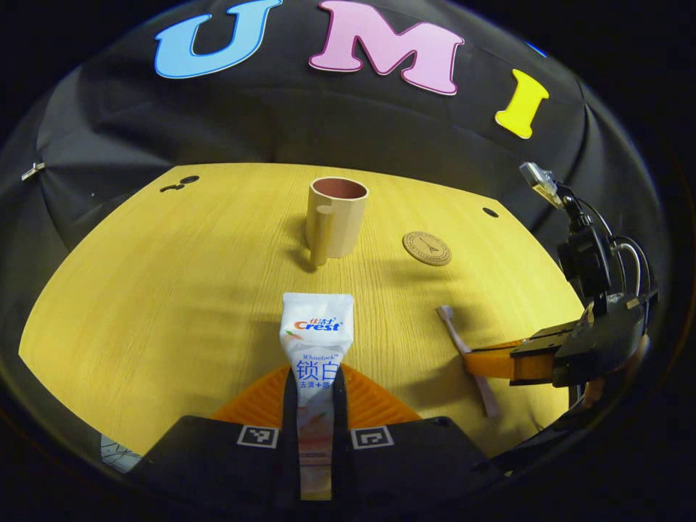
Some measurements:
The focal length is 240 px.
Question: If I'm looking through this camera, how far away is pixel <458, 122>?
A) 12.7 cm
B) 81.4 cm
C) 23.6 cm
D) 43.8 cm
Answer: D)

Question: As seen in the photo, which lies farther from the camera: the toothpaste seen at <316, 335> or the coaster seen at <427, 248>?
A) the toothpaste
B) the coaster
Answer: B)

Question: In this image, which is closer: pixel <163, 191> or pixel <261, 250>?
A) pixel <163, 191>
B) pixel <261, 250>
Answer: B)

